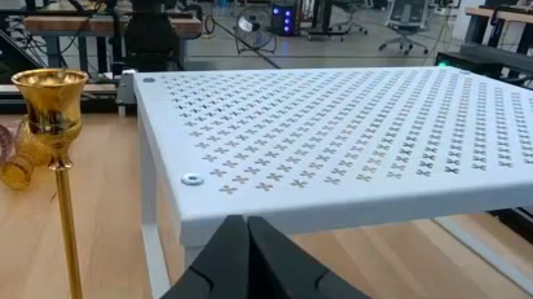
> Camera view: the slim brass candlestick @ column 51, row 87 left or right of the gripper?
left
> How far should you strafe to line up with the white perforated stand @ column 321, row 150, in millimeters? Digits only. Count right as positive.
46
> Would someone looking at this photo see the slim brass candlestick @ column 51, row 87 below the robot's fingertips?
No.
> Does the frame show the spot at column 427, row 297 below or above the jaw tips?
Below.
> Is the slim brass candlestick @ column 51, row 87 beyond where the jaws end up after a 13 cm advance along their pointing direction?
No.
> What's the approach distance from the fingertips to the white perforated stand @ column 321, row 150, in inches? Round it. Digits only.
4
